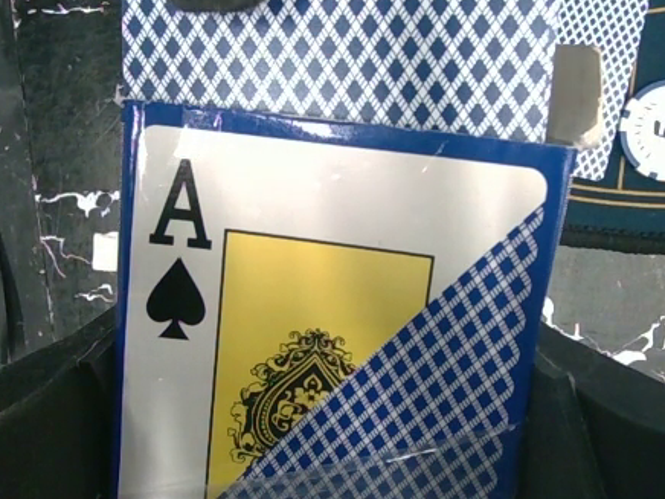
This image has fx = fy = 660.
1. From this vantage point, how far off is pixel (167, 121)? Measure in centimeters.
9.5
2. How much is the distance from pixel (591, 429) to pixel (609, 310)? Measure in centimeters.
21.8
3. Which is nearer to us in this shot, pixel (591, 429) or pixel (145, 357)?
pixel (591, 429)
